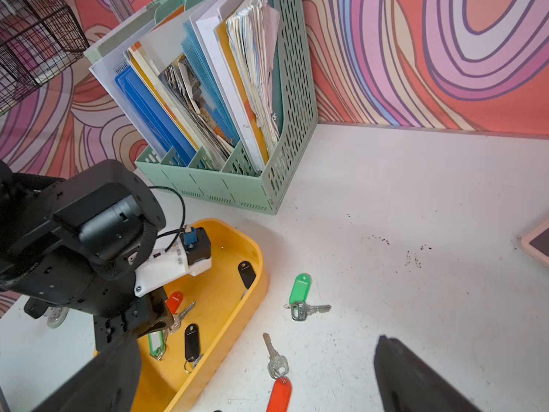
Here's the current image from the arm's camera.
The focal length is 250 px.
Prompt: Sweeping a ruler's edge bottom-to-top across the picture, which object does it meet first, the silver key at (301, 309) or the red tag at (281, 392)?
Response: the red tag

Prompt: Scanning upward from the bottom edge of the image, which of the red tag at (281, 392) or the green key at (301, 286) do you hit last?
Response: the green key

